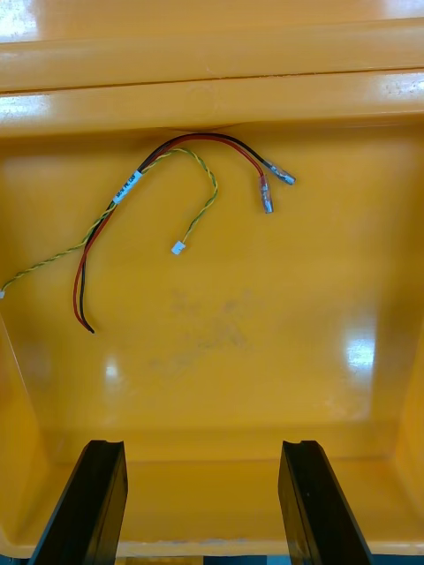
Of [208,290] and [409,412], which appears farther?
[409,412]

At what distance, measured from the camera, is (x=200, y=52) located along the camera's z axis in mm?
125

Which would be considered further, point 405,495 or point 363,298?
point 405,495

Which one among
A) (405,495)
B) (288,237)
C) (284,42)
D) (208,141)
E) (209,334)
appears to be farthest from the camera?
(405,495)

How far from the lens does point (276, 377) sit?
0.265 meters

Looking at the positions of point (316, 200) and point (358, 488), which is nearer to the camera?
point (316, 200)

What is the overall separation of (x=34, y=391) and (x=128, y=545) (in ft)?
0.439

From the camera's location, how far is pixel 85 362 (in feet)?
0.854

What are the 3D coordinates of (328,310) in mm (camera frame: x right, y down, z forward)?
(86, 19, 241)

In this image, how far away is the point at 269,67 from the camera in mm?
127

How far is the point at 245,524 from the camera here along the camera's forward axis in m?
0.258

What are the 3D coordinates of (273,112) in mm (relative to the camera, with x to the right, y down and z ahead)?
(26, -65, 133)

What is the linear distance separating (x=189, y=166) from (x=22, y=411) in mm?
227

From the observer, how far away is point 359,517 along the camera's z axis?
26.3 cm

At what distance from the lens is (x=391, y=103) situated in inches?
5.17

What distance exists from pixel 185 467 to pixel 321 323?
0.571 feet

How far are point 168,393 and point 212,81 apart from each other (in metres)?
0.218

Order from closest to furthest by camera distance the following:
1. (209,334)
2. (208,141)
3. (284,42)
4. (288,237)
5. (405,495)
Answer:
(284,42), (208,141), (288,237), (209,334), (405,495)

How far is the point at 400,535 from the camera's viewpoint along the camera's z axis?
25.2 cm

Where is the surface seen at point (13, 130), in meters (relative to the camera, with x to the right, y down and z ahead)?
(-0.076, -0.060, 0.137)

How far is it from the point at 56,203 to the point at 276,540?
276 millimetres

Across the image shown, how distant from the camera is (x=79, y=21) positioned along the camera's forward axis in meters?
0.173

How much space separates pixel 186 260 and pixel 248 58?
0.125m
